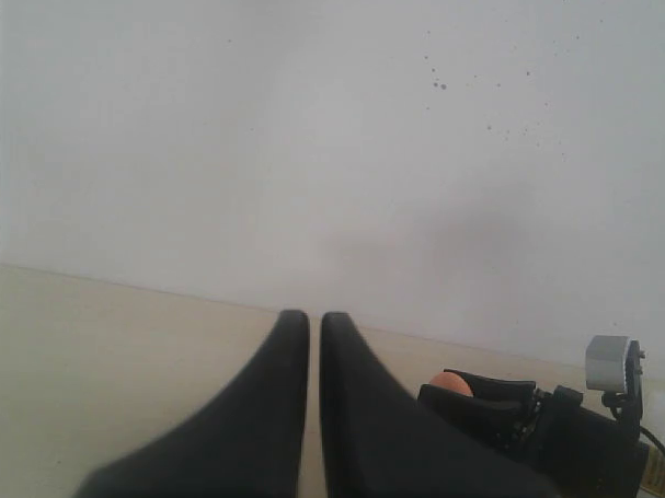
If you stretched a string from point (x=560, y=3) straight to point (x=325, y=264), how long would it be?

Straight line: 395 mm.

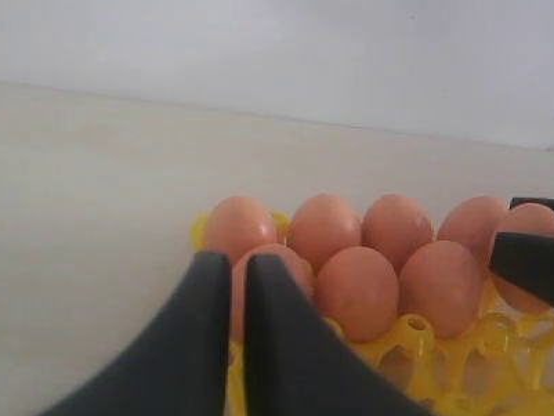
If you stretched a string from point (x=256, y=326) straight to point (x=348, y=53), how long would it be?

Straight line: 546 mm.

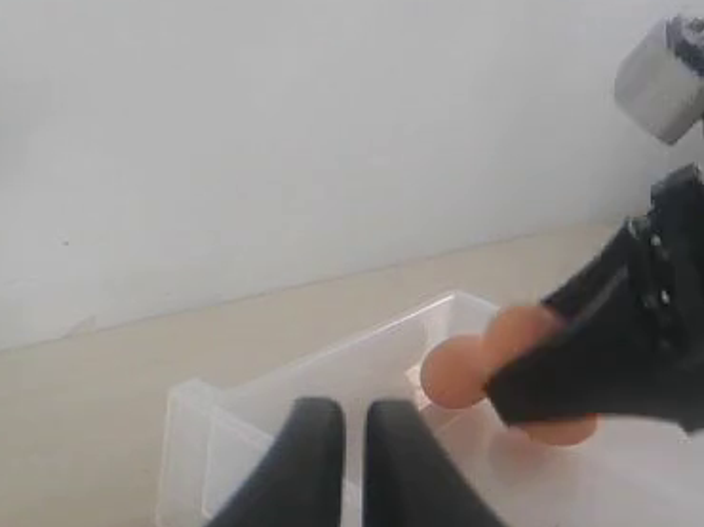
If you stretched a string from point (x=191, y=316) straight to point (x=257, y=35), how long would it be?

Straight line: 205 mm.

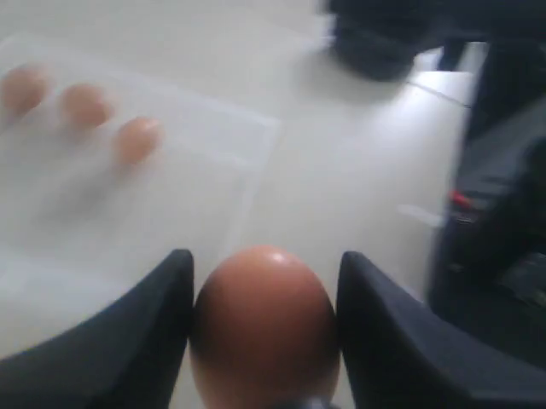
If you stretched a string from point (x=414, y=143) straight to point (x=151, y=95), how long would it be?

Straight line: 374 mm.

